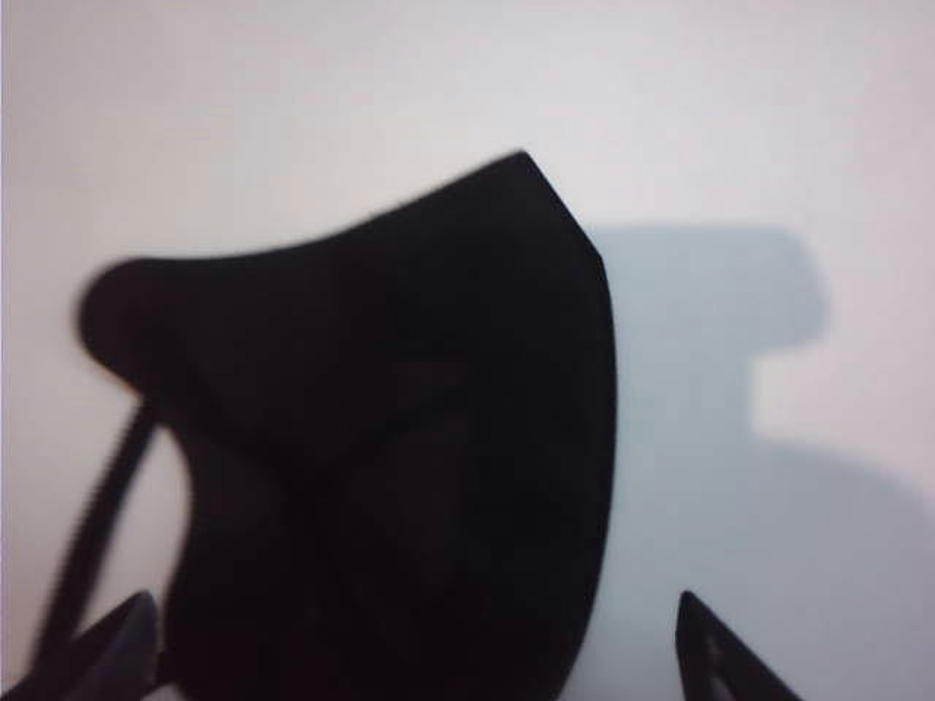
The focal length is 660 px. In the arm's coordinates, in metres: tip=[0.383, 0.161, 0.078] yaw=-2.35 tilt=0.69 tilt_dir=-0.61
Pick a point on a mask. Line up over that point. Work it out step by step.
Mask: pixel (409, 468)
Going straight down, the gripper lands at: (457, 559)
Gap right in the picture ≈ -0.010 m
Gap up in the picture ≈ 0.018 m
Picture right, in the arm's axes = (cos(yaw), sin(yaw)) = (cos(-2.35), sin(-2.35)) = (-0.703, -0.711)
Picture up, in the arm's axes = (-sin(yaw), cos(yaw)) = (0.711, -0.703)
Move = gap right * picture right + gap up * picture up = -0.010 * (-0.703, -0.711) + 0.018 * (0.711, -0.703) = (0.020, -0.006) m
New position = tip + move = (0.383, 0.161) + (0.020, -0.006) = (0.403, 0.155) m
Distance to move = sqrt(0.020^2 + (-0.006)^2) = 0.021 m
Lined up before the move (within 0.02 m)? 0.021 >= 0.02, so no
